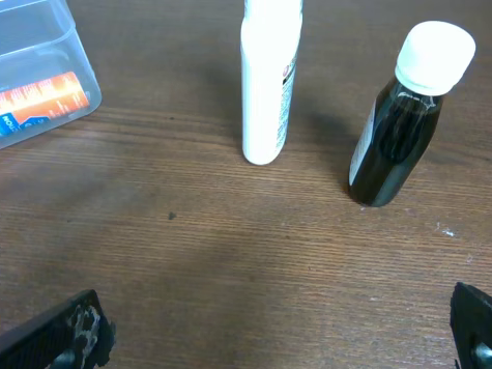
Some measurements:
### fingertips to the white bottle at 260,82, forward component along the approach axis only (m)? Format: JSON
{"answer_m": 0.121}

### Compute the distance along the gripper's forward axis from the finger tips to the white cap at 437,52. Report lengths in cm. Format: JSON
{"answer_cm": 8.9}

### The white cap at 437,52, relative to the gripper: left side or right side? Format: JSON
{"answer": "right"}

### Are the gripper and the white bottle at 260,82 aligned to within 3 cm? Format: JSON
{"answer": false}

